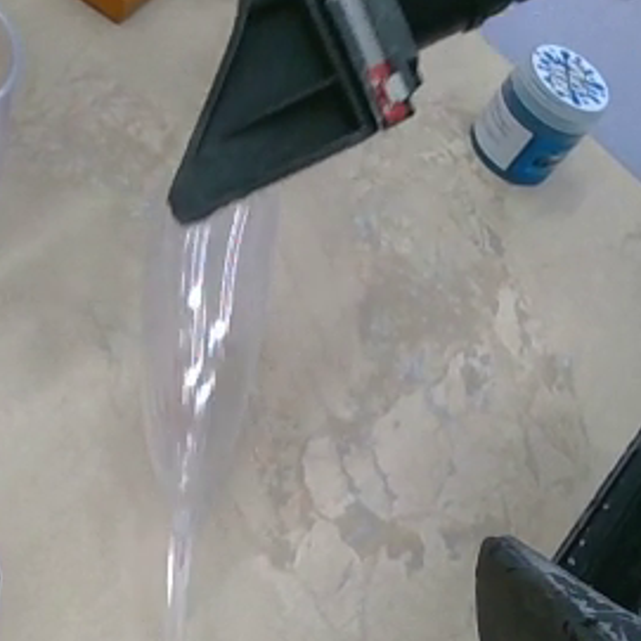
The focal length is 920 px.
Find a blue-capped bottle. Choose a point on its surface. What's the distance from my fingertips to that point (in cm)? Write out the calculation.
Where the fingertips would meet: pixel (232, 558), depth: about 14.8 cm
Blue-capped bottle: pixel (547, 105), depth: about 57.9 cm
Ahead = object depth - fingertip depth = 57.9 - 14.8 = 43.1 cm
Right of the fingertips: about 17.5 cm
Down from the fingertips: about -21.3 cm
Straight-line distance = sqrt(ahead^2 + right^2 + down^2) = sqrt(43.1^2 + 17.5^2 + (-21.3)^2) = 51.2 cm
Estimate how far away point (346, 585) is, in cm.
43.5
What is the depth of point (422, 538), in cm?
46.4
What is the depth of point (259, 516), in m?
0.43
